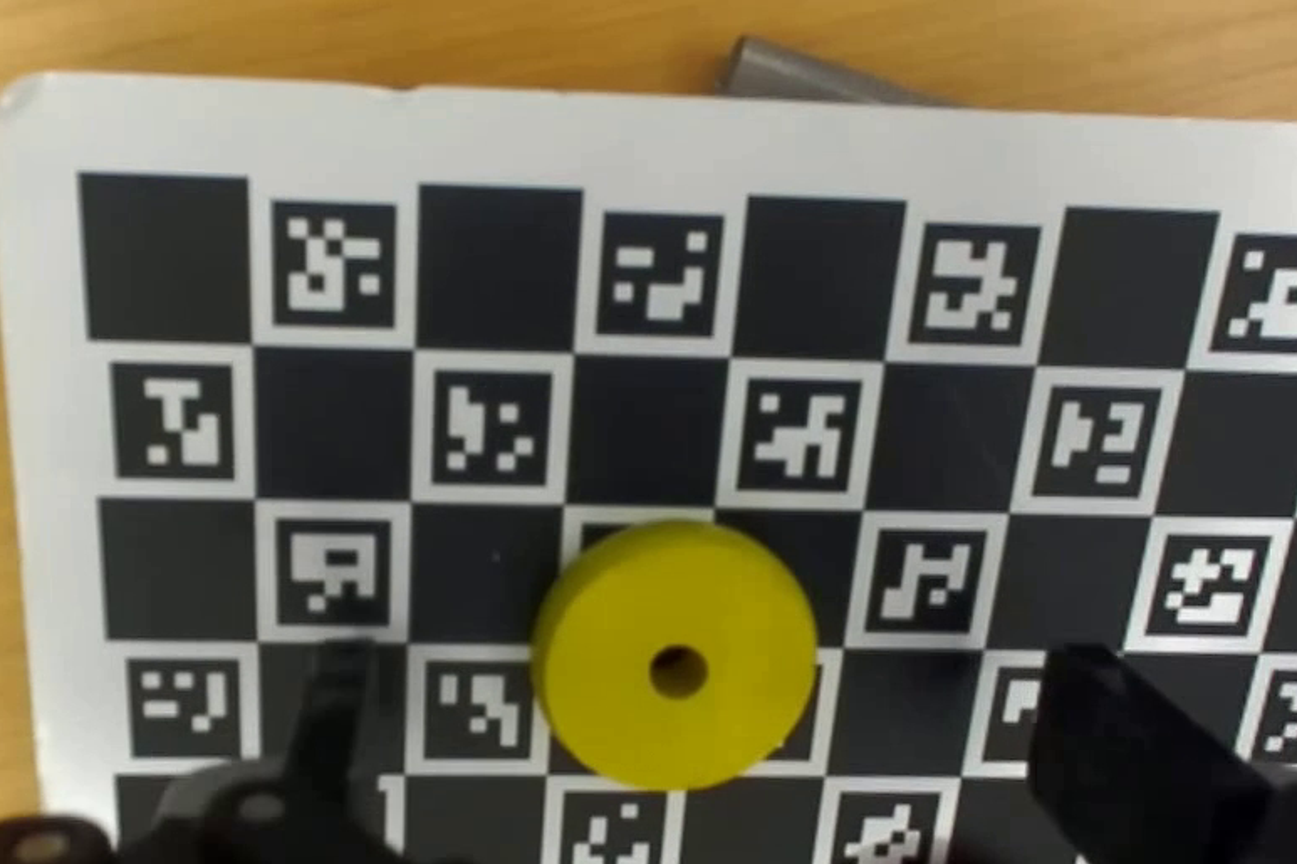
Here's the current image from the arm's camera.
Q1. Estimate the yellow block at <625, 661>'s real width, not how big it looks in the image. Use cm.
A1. It's about 3.7 cm across.

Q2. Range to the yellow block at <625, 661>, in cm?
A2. Somewhere near 15.7 cm.

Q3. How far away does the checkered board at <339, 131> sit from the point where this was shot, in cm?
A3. Somewhere near 14.5 cm.

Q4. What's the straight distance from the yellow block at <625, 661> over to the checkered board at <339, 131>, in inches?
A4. Roughly 2.9 in in a straight line.

